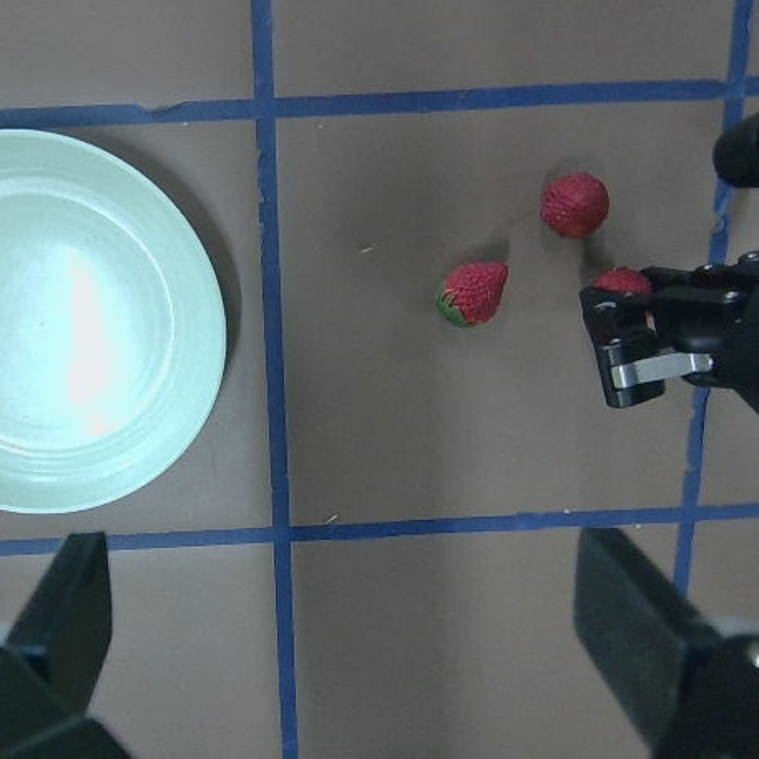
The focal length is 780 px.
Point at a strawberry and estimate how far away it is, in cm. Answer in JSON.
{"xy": [469, 298], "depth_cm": 39.4}
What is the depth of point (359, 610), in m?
0.47
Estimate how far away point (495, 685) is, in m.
0.49
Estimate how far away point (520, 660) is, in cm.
48.9
